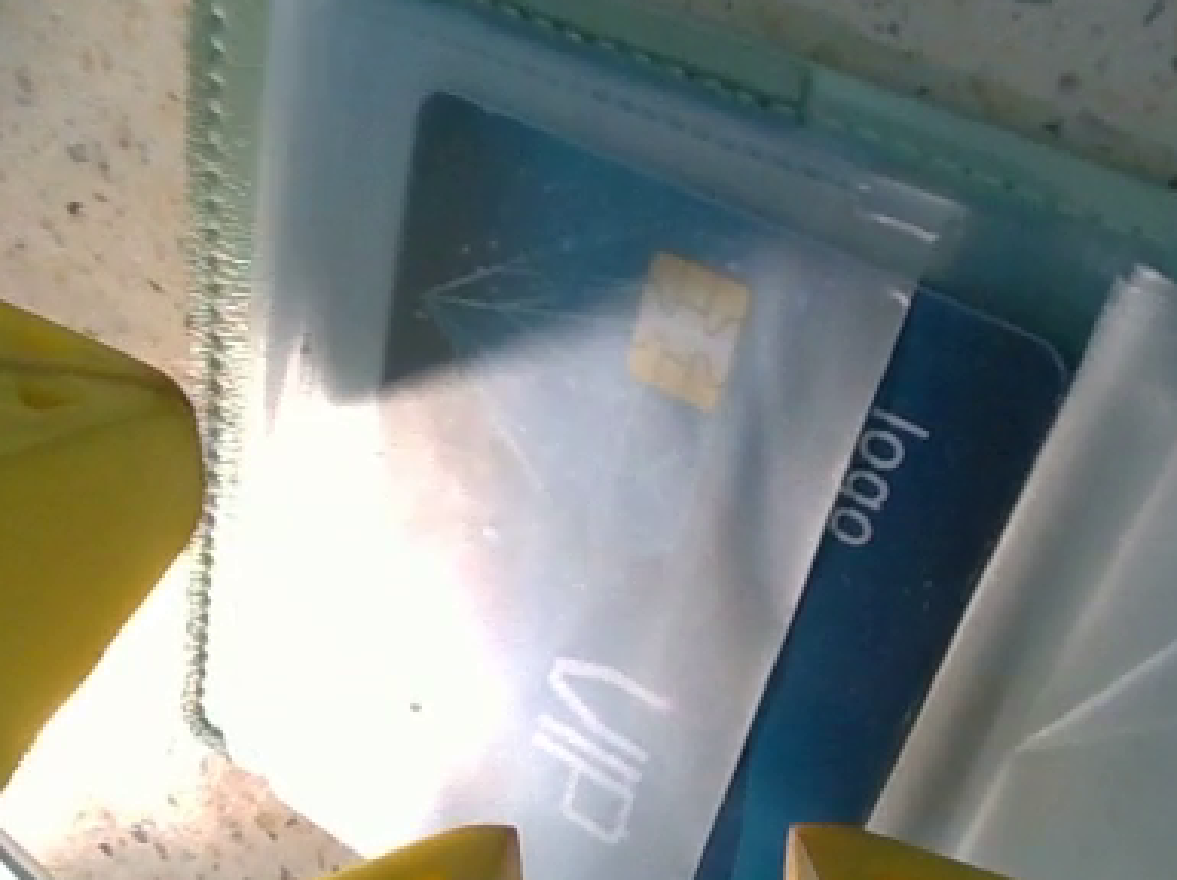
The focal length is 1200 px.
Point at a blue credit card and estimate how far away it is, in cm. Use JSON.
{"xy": [973, 386], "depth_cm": 8.3}
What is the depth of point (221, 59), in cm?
11.9
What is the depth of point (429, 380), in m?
0.110
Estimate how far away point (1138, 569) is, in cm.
8.0
